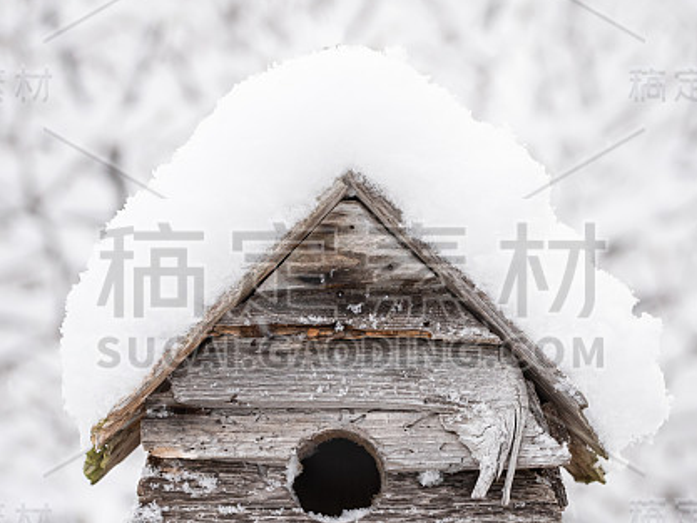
### How far from the camera would you say the birdhouse at [356, 433] is?
[a] 6.8 inches [b] 15.0 inches
[b]

